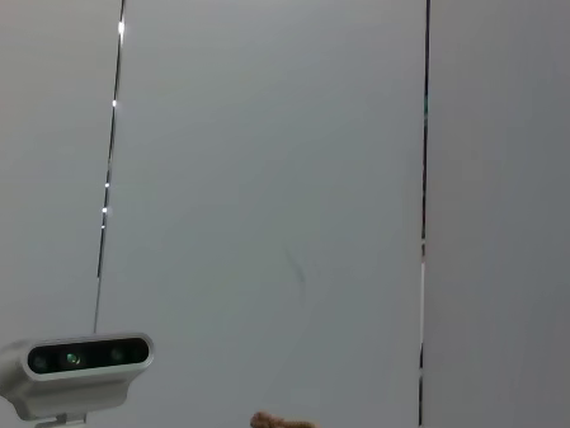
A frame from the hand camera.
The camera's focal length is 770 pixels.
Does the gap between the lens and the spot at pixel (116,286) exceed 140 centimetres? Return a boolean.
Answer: false
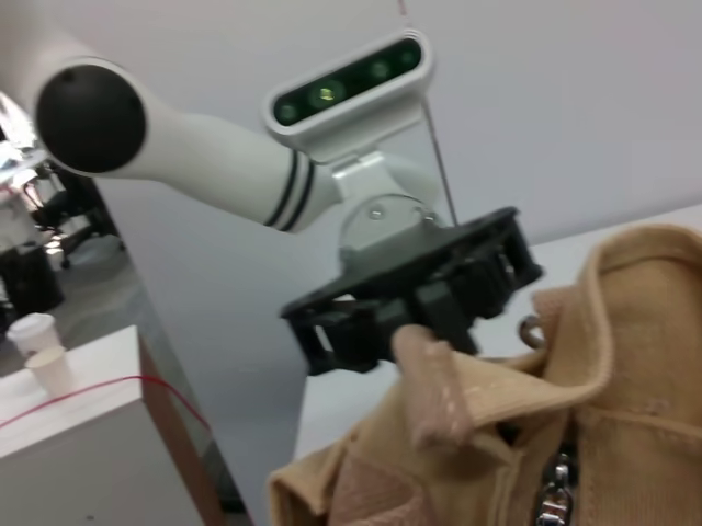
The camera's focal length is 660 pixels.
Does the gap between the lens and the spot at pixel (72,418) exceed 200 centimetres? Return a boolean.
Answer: false
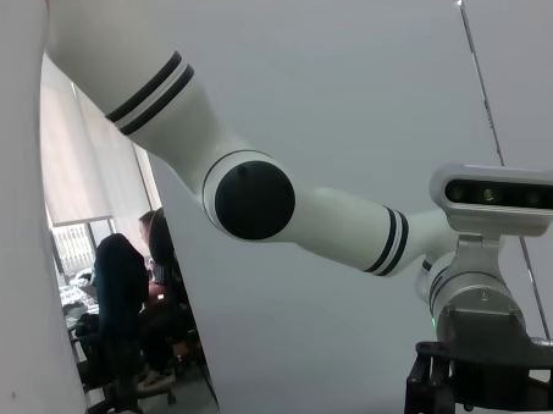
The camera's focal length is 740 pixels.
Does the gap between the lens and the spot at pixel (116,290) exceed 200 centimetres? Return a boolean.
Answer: true
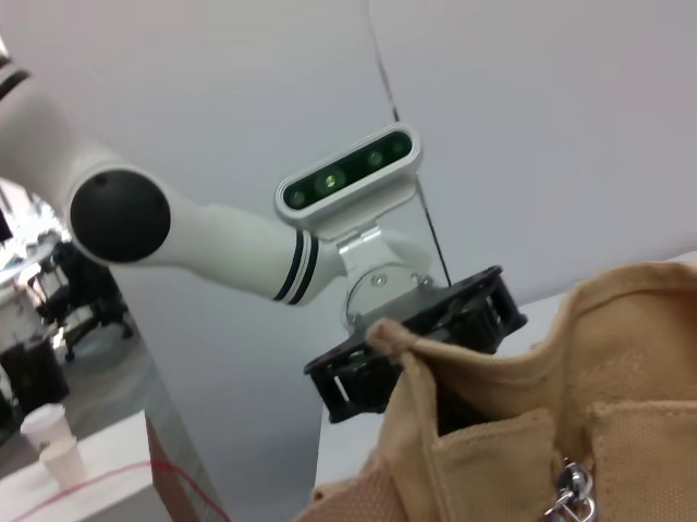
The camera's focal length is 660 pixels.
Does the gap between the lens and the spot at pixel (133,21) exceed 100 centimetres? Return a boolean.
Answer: false
